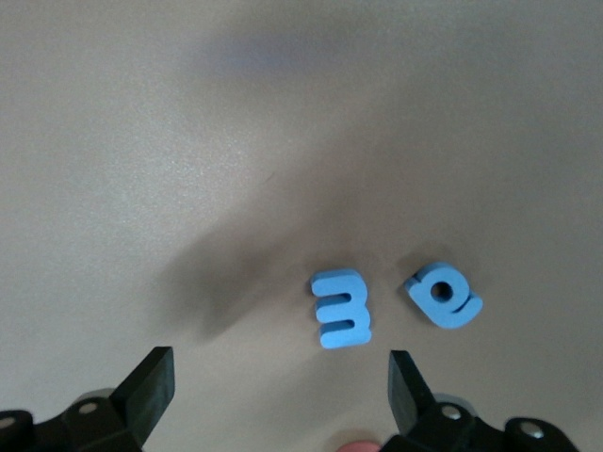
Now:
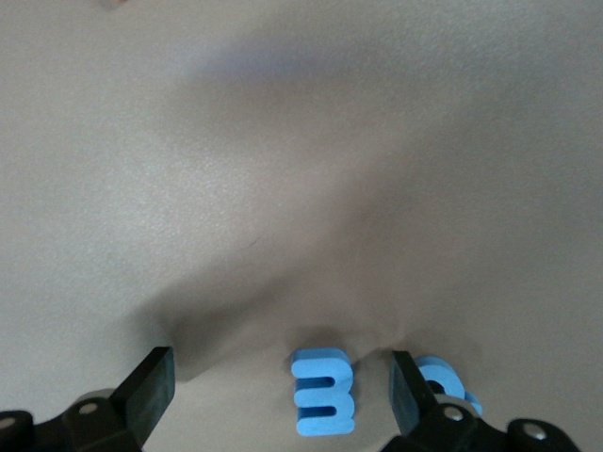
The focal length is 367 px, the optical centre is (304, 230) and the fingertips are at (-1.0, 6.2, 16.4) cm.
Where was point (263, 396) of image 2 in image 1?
[288, 318]
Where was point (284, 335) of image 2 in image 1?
[302, 261]
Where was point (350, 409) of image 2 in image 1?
[367, 320]
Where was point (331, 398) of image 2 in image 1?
[349, 312]
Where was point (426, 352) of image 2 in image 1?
[432, 259]
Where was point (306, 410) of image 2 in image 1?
[328, 324]
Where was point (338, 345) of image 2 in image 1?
[352, 264]
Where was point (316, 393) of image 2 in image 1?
[335, 308]
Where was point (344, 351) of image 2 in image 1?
[357, 270]
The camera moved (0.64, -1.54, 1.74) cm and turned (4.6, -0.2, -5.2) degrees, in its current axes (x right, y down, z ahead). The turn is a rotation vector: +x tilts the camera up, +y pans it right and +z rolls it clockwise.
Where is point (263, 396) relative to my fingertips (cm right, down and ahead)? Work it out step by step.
In image 1: (288, 318)
Lens distortion: small
With the camera's turn undone = (288, 318) rotated by (-4.6, 0.2, 5.2) degrees = (279, 348)
Disparity in y = 348 - 396 = -48 px
Pixels from centre = 348 - 230 = 118 px
Depth = (focal length * move down - pixels from centre * move ahead) / disparity = (367 * (-1.54) - 118 * 1.74) / (-48) = (-565.18 - 205.32) / (-48) = -770.5 / (-48) = 16.1 cm
Right of the camera = (x - centre x) * depth / focal length = (263 - 304) * 16.1 / 367 = -1.8 cm
Down from the camera = (y - centre y) * depth / focal length = (396 - 230) * 16.1 / 367 = 7.3 cm
Offset = (right, down, depth) - fingertips = (-1.8, 7.3, 16.1) - (-1.0, 6.2, 16.4) = (-0.8, 1.1, -0.3) cm
Would closing now pinch that exact spot? maybe
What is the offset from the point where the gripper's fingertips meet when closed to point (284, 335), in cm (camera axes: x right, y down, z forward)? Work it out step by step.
In image 1: (302, 261)
Lens distortion: small
With the camera's turn undone = (302, 261) rotated by (-4.6, 0.2, 5.2) degrees = (299, 291)
Disparity in y = 291 - 335 = -44 px
Pixels from centre = 291 - 230 = 61 px
Depth = (focal length * move down - pixels from centre * move ahead) / disparity = (367 * (-1.54) - 61 * 1.74) / (-44) = (-565.18 - 106.14) / (-44) = -671.32 / (-44) = 15.3 cm
Right of the camera = (x - centre x) * depth / focal length = (284 - 304) * 15.3 / 367 = -0.8 cm
Down from the camera = (y - centre y) * depth / focal length = (335 - 230) * 15.3 / 367 = 4.4 cm
Offset = (right, down, depth) - fingertips = (-0.8, 4.4, 15.3) - (-1.0, 6.2, 16.4) = (0.2, -1.8, -1.1) cm
Would closing now pinch that exact spot? no
